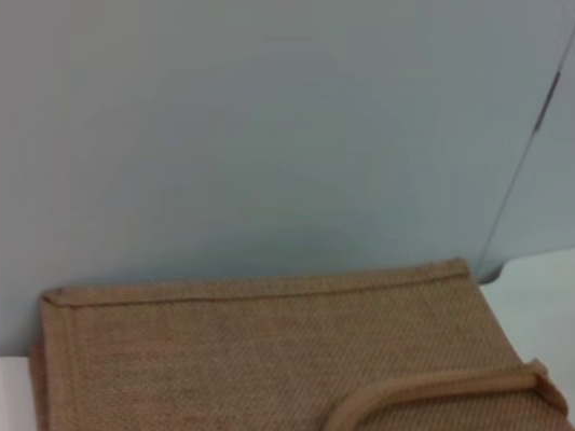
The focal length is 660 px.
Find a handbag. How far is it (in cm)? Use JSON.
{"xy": [257, 377], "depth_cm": 33.0}
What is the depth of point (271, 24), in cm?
32.0
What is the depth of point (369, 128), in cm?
39.0
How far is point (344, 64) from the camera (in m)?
0.355
